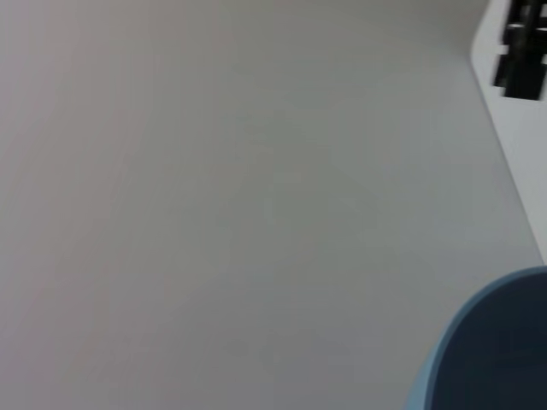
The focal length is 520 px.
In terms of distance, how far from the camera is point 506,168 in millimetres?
590

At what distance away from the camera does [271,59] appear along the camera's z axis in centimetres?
69.0

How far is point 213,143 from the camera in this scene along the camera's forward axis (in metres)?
0.591

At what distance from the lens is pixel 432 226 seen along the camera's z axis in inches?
20.95

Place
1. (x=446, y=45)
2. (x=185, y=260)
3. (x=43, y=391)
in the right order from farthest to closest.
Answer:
(x=446, y=45), (x=185, y=260), (x=43, y=391)

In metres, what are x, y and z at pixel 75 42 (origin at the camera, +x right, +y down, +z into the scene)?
(-0.253, -0.218, 0.693)

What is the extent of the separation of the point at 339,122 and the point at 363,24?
0.213 metres

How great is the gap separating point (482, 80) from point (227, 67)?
328 mm

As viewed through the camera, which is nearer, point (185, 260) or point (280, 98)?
point (185, 260)

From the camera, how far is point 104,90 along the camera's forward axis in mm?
638

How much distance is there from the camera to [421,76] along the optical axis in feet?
2.254

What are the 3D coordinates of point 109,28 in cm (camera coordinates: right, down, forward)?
(-21.5, -24.4, 71.7)

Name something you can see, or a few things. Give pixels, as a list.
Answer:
- bowl [491,346]

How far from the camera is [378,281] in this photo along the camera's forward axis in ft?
1.598

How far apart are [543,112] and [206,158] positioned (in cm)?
35.0

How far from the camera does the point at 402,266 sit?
0.499 meters

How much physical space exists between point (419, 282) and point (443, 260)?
1.46 inches

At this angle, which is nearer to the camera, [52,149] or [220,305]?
[220,305]
